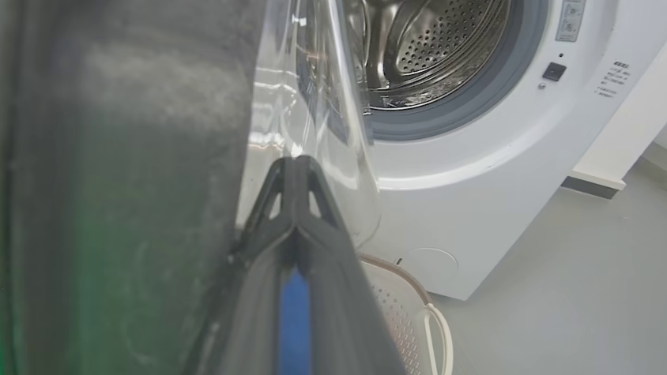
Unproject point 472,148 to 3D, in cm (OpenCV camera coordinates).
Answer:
(20.5, -6.0, 59.6)

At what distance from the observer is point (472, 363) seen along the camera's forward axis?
2.405ft

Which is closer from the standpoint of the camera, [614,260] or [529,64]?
[529,64]

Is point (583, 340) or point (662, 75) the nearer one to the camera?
point (583, 340)

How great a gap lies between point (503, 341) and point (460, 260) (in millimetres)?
201

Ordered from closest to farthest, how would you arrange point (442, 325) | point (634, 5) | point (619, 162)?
point (634, 5), point (442, 325), point (619, 162)

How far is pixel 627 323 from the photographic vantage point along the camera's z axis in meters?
0.93

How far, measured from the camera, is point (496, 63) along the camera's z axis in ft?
1.74

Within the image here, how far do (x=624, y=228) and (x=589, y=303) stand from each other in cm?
43.4

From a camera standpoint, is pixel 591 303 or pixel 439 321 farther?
pixel 591 303

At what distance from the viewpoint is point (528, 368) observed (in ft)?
2.50

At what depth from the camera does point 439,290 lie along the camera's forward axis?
783mm

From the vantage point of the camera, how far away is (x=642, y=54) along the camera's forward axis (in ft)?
1.57

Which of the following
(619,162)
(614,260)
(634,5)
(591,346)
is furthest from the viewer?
(619,162)

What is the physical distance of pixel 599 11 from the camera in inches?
18.32

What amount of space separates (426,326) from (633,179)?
138.2cm

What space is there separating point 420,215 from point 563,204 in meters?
0.80

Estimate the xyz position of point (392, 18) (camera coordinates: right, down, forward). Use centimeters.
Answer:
(12.9, -37.3, 83.4)

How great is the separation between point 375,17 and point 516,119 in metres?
0.42

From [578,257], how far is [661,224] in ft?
1.61

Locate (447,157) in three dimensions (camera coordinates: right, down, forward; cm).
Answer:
(17.2, -4.7, 60.8)

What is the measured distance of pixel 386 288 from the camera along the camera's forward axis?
643mm

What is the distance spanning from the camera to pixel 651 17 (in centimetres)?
45.1
